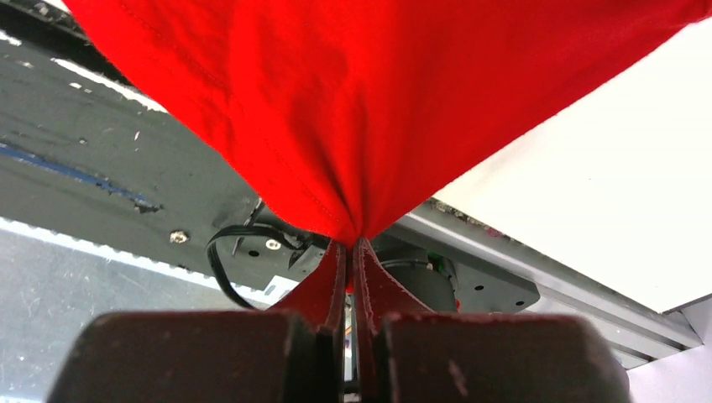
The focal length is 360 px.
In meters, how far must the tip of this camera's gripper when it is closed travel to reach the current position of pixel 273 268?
0.094

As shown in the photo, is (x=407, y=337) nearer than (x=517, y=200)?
Yes

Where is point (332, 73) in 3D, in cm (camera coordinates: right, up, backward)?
(-0.8, 4.8, -13.5)

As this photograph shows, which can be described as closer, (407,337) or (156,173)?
(407,337)

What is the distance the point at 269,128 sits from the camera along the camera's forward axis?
143mm

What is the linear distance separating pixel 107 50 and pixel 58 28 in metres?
0.020

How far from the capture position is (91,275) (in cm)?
23.7

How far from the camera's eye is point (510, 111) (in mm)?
145

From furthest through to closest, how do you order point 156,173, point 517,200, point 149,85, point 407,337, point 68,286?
point 68,286 → point 517,200 → point 156,173 → point 149,85 → point 407,337

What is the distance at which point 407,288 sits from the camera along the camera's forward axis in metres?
0.192

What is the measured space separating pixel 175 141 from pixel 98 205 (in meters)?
0.068

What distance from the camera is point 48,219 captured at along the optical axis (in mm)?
199

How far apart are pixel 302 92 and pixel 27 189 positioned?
0.158 metres

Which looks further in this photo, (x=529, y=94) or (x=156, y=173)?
(x=156, y=173)

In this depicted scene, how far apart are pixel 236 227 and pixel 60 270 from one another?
13.3 centimetres

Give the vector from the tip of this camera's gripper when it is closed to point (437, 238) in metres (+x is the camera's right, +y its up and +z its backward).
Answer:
(0.050, -0.004, -0.064)

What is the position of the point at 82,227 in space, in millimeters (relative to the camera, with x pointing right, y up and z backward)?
(-154, -14, -204)

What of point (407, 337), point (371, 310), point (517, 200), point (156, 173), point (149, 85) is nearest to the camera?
point (407, 337)

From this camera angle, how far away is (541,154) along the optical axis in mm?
175

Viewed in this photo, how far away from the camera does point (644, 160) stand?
17.8cm

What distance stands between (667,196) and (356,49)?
189 mm

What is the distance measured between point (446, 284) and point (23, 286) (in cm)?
27.9

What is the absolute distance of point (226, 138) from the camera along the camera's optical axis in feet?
0.492

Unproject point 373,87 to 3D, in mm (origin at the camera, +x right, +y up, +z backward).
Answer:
(7, 42, -133)

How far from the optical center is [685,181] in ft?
0.616

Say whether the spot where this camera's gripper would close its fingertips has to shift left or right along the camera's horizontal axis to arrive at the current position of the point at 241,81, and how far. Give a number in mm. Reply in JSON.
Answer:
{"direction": "left", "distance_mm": 42}

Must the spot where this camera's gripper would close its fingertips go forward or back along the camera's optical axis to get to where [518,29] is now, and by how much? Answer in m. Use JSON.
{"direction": "back", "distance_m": 0.022}
